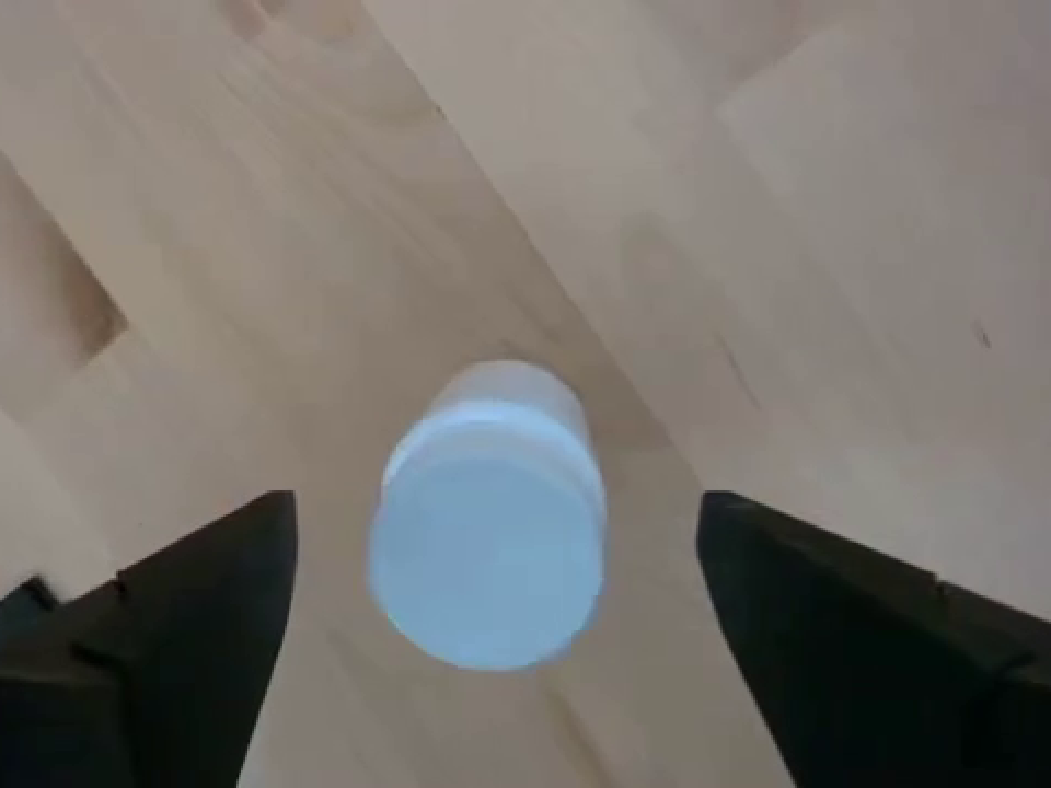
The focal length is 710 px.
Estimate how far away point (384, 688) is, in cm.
19.5
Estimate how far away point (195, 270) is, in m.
0.175
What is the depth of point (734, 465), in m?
0.168
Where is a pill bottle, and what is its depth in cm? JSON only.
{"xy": [491, 519], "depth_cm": 10.8}
